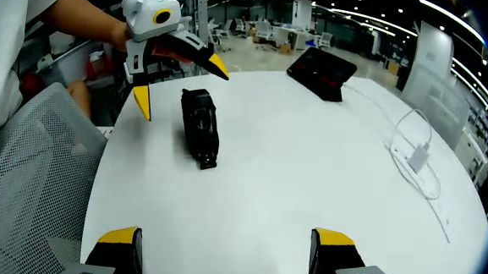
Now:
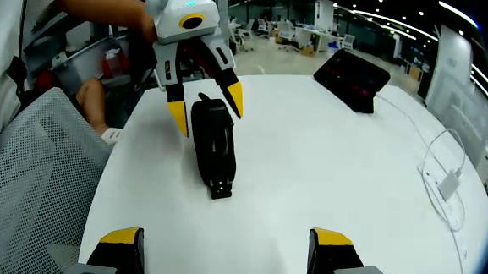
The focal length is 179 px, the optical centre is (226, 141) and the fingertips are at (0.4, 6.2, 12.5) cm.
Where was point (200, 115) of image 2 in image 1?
[189, 101]
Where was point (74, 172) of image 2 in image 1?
[71, 166]
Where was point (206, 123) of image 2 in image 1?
[193, 107]
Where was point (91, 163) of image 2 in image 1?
[88, 156]
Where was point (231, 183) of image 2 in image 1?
[216, 156]
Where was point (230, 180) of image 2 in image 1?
[215, 153]
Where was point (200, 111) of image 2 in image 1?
[189, 98]
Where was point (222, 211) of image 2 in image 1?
[209, 182]
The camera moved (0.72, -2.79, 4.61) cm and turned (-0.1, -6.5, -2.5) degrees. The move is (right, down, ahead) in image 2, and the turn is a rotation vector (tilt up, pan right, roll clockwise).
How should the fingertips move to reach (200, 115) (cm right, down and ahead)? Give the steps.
Same point in image 1: (189, 101)
Lens distortion: small
With the camera's turn undone = (189, 101) rotated by (0.1, 6.5, 2.5) degrees = (212, 100)
Disparity in y = 100 - 115 = -15 px
Pixels from centre = 100 - 141 = -41 px
Depth = (focal length × move down - pixels from centre × move ahead) / disparity = (179 × (-2.79) - (-41) × 4.61) / (-15) = (-499.41 - (-189.01)) / (-15) = -310.4 / (-15) = 20.7 cm
Right of the camera = (x - centre x) × depth / focal length = (200 - 226) × 20.7 / 179 = -3.0 cm
Down from the camera = (y - centre y) × depth / focal length = (115 - 141) × 20.7 / 179 = -3.0 cm
From the fingertips = (right, down, depth) - fingertips = (-3.0, -3.0, 20.7) - (0.4, 6.2, 12.5) = (-3.4, -9.2, 8.2) cm
If I closed now, would that point be between the fingertips? no
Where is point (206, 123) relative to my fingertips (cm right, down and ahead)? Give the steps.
Same point in image 1: (193, 107)
Lens distortion: too large to triangulate
Depth by eye ≈ 19.2 cm
Right of the camera = (x - centre x) × depth / focal length = (206 - 226) × 19.2 / 179 = -2.1 cm
Down from the camera = (y - centre y) × depth / focal length = (123 - 141) × 19.2 / 179 = -1.9 cm
From the fingertips = (right, down, depth) - fingertips = (-2.1, -1.9, 19.2) - (0.4, 6.2, 12.5) = (-2.5, -8.1, 6.7) cm
If I closed now, would that point be between the fingertips? no
